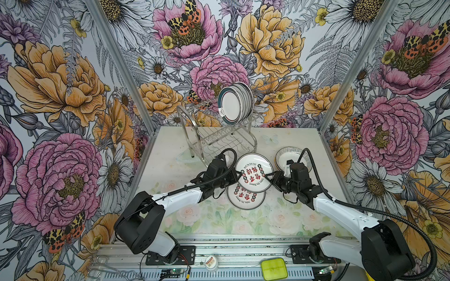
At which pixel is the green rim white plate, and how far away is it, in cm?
(232, 106), 80.9 cm
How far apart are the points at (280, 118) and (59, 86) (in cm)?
110.6
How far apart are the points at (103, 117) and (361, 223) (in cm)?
101.8
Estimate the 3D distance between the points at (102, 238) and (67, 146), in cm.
44.9
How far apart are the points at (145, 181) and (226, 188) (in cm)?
46.9
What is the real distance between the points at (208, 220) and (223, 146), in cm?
41.8
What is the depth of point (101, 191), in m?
0.79
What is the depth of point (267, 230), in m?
0.82
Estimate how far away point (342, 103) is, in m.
1.06
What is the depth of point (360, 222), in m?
0.46
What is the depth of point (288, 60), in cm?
91.8
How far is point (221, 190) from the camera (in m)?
0.76
